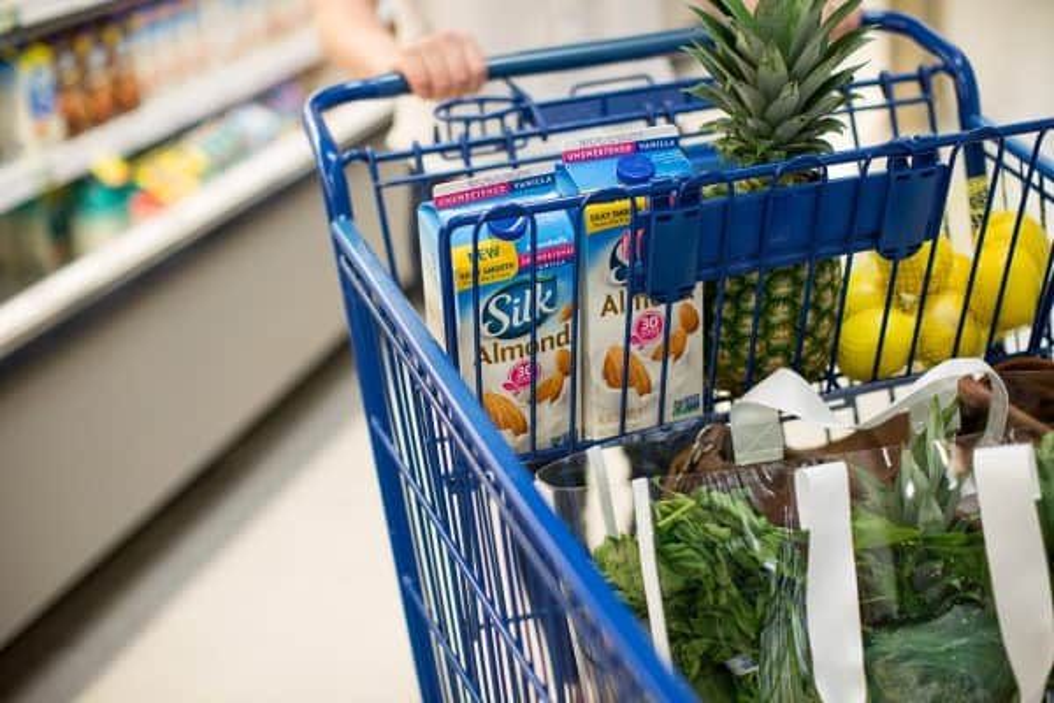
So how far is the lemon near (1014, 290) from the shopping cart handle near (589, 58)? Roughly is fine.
Roughly 43cm.
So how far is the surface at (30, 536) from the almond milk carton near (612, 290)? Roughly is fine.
Roughly 108cm.
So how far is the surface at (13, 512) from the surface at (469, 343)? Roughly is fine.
Roughly 100cm.
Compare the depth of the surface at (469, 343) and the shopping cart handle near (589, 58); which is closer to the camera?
The surface at (469, 343).
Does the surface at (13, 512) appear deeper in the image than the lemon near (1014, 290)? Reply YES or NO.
YES
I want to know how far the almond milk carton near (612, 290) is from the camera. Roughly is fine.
It's about 132cm away.
